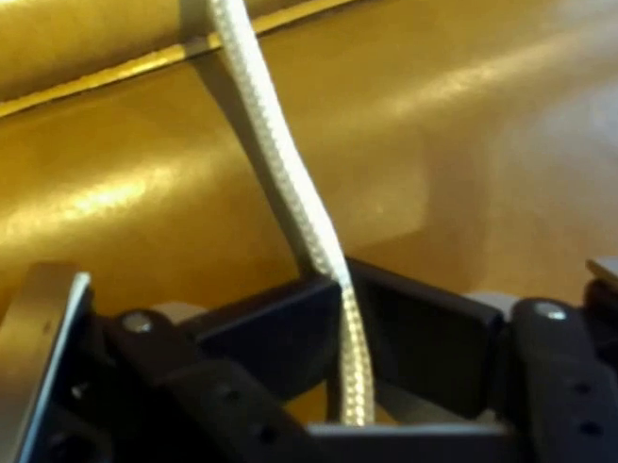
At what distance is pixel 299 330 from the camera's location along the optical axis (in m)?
0.123

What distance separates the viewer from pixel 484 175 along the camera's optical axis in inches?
7.40

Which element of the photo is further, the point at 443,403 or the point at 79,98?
the point at 79,98

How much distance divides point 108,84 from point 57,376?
0.307ft

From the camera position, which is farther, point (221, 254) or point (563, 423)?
point (221, 254)

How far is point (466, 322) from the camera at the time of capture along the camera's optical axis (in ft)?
0.443

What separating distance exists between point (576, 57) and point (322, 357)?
137 mm

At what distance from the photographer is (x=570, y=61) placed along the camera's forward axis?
201 mm

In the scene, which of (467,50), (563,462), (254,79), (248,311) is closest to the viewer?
(563,462)

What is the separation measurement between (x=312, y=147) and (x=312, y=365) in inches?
3.29

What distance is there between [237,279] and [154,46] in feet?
0.219

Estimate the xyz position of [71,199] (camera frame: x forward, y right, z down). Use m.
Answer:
(0.156, -0.055, -0.007)

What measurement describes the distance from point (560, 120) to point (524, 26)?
0.093 feet

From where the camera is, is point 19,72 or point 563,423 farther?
point 19,72

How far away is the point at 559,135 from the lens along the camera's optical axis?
19.6cm

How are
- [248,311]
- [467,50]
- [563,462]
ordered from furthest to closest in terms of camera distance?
[467,50] → [248,311] → [563,462]

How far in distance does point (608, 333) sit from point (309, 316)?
51mm

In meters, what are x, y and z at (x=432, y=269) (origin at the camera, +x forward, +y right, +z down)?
(0.178, 0.030, 0.009)

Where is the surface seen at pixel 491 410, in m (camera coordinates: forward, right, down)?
(0.097, 0.024, 0.024)

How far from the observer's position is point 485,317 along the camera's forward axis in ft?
0.434

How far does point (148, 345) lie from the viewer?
0.369ft

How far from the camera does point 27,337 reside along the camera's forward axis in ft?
0.352

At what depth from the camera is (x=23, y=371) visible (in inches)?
3.91
